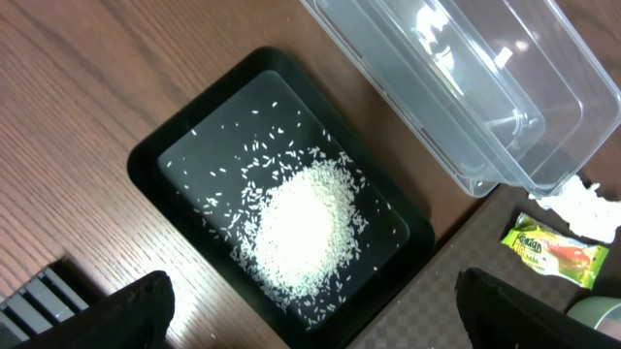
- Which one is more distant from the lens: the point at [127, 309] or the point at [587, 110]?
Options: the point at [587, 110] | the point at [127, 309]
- the point at [587, 110]
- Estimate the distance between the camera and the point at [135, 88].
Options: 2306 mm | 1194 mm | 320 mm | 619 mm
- 320 mm
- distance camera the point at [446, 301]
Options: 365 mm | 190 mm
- 365 mm
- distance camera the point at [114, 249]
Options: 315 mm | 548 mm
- 315 mm
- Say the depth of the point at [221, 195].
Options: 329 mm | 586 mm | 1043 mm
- 329 mm
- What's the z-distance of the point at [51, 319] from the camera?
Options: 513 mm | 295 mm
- 295 mm
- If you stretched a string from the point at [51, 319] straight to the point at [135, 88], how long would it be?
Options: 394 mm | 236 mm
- 236 mm
